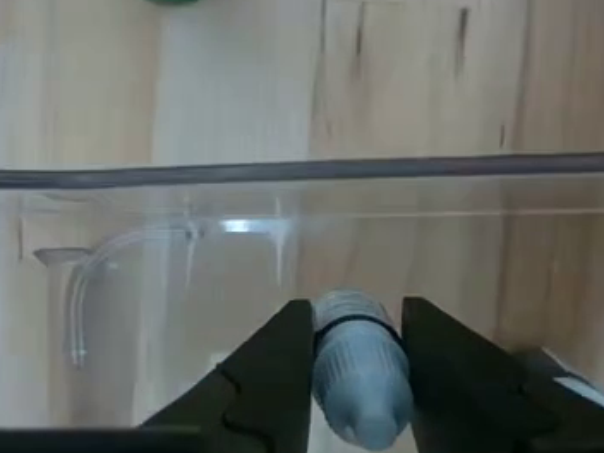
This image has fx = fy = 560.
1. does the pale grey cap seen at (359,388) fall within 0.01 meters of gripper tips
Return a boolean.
False
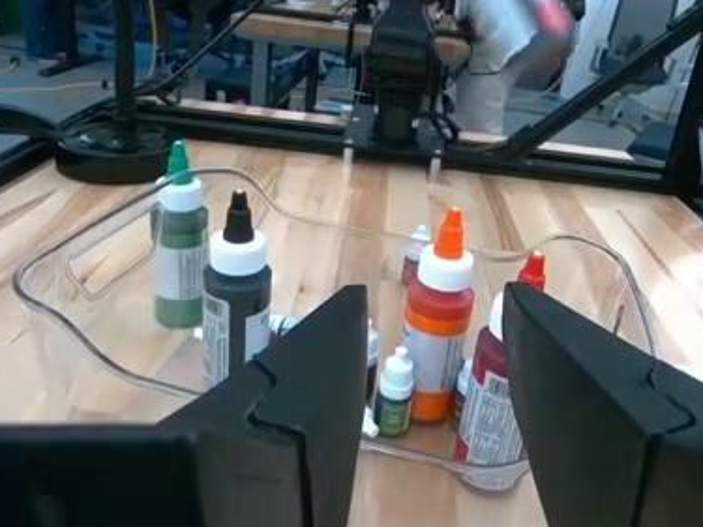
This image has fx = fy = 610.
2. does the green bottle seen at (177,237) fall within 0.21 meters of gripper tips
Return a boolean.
False
